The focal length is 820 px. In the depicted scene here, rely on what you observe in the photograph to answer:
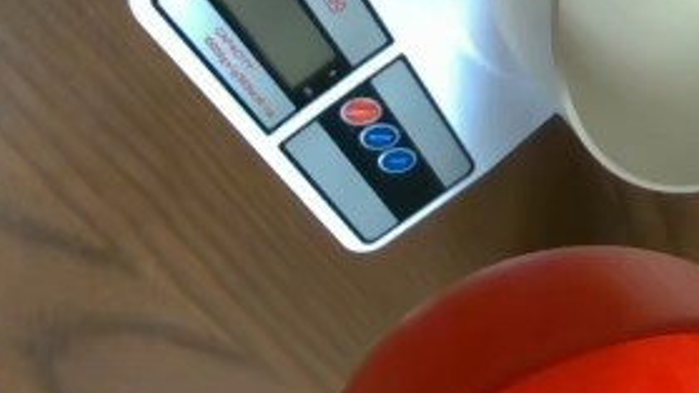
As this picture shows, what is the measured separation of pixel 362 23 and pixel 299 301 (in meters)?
0.134

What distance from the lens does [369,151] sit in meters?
0.309

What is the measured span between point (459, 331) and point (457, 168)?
245 mm

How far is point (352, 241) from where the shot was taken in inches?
13.08

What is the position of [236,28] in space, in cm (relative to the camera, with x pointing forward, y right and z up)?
(26.2, -3.7, 5.4)

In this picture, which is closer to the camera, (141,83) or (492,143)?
(141,83)

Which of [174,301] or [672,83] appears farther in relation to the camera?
[174,301]

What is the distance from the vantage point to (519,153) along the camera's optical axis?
0.369m

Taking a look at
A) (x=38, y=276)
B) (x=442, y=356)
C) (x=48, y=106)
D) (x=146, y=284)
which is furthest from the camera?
(x=146, y=284)

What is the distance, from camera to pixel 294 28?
0.881 feet

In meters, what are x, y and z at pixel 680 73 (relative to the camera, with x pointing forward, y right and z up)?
(0.301, 0.121, 0.045)

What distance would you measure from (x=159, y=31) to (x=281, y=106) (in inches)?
2.03

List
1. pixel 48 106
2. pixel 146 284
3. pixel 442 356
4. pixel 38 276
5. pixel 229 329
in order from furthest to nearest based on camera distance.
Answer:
pixel 229 329, pixel 146 284, pixel 38 276, pixel 48 106, pixel 442 356

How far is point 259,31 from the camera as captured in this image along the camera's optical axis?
265mm

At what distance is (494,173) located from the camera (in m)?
0.369

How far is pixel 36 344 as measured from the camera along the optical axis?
0.308 m

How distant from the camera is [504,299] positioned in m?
0.089

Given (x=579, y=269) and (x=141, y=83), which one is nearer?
(x=579, y=269)

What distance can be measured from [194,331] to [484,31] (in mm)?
168

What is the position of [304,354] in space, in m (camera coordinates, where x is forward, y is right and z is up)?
(0.374, -0.021, -0.072)

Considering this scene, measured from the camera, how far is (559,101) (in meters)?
0.220

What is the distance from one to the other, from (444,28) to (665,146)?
0.085 m

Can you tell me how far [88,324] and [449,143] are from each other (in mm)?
157
